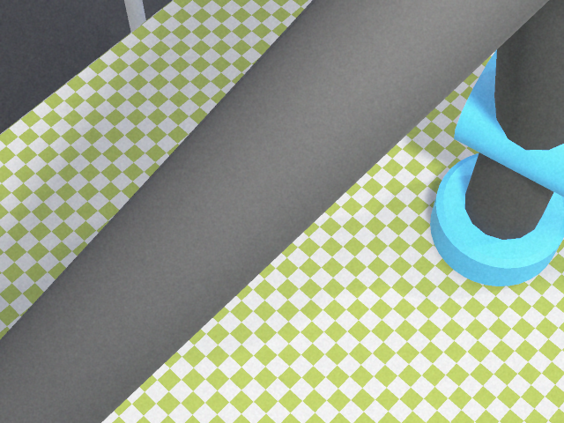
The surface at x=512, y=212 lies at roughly 574 mm from the camera.
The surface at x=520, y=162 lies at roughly 514 mm from the camera.
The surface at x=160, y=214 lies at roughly 310 mm from the camera.
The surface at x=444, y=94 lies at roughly 288 mm from the camera.
